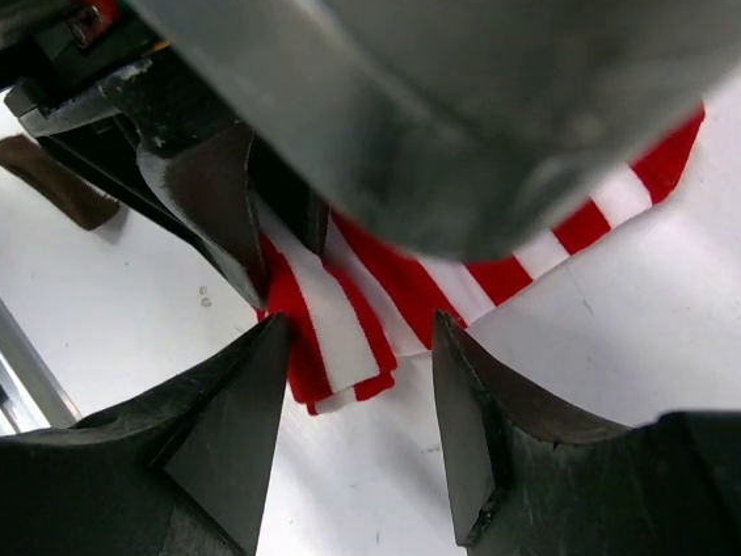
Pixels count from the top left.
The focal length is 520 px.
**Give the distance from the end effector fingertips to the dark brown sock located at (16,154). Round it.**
approximately 0.18 m

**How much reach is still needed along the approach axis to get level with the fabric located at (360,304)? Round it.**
approximately 0.01 m

